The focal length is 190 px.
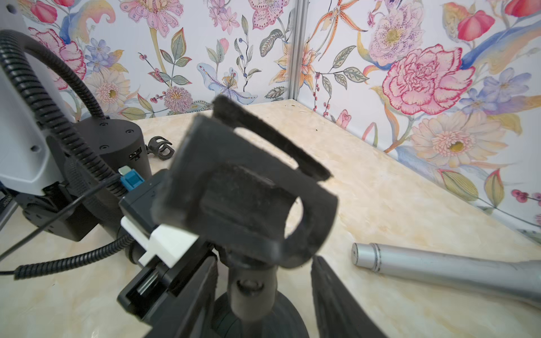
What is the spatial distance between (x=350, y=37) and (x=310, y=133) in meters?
0.272

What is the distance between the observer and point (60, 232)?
0.185m

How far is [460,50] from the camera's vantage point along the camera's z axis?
336mm

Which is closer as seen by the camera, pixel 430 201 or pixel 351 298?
pixel 351 298

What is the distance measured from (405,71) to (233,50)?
1.647 feet

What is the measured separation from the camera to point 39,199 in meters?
0.162

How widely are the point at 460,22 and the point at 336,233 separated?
1.336 feet

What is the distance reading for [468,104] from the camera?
34.3 cm

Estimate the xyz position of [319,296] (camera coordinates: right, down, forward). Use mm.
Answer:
(25, 57, 86)

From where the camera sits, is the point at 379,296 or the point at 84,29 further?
the point at 84,29

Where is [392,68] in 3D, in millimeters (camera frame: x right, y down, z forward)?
(302, -205, 445)

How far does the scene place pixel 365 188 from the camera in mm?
368

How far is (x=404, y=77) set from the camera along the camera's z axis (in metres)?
0.426

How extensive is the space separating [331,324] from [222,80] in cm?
70.7

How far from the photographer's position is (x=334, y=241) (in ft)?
0.913

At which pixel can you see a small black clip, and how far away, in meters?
[159,147], 0.431 meters

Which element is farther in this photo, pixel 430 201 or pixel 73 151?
pixel 430 201

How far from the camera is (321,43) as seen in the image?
0.624m
